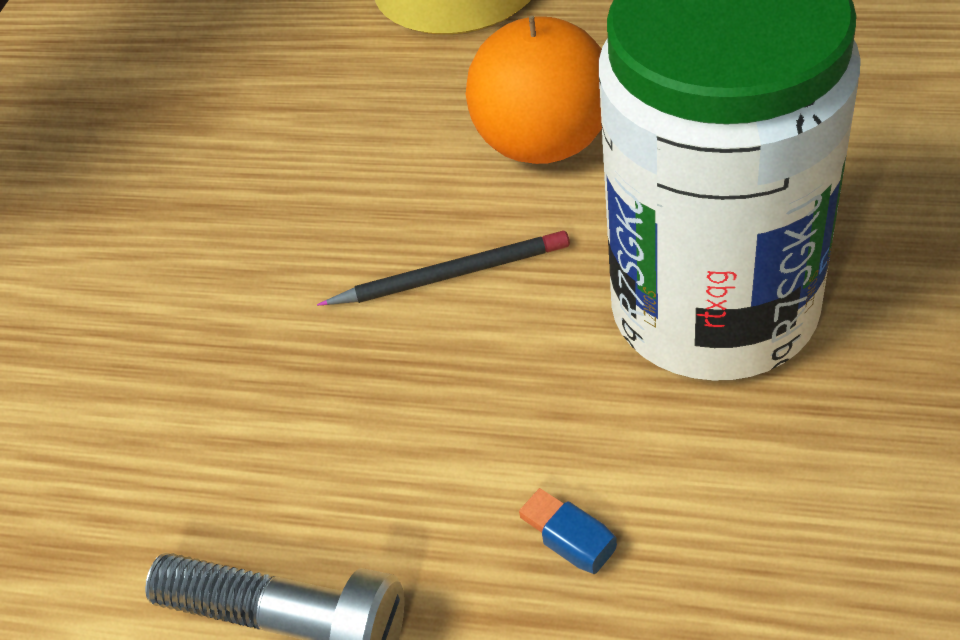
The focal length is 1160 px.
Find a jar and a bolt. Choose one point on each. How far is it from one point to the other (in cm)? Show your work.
Jar: at (724, 174), depth ≈ 38.4 cm
Bolt: at (279, 600), depth ≈ 40.8 cm
Offset in the image plane ≈ 21.1 cm
Depth offset = 40.8 − 38.4 = 2.4 cm
Total distance = √(offset in the image plane² + depth offset²) = √(21.1² + 2.4²) = 21.2 cm
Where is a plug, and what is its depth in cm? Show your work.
Position in the image: (570, 531)
Edge pixels: (526, 503), (608, 557)
Span in the image = √((608 − 526)² + (557 − 503)²) = 98 px
Real span ≈ 3.7 cm
Depth = focal length × real span ÷ span in the image = 1160 × 3.7 ÷ 98 = 43.8 cm
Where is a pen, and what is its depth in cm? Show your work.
Position in the image: (452, 269)
Edge pixels: (317, 304), (568, 237)
Span in the image = √((568 − 317)² + (304 − 237)²) = 260 px
Real span ≈ 11.8 cm
Depth = focal length × real span ÷ span in the image = 1160 × 11.8 ÷ 260 = 52.6 cm
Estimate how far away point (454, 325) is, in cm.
51.5
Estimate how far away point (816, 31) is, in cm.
37.5
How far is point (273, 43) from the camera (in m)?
0.66
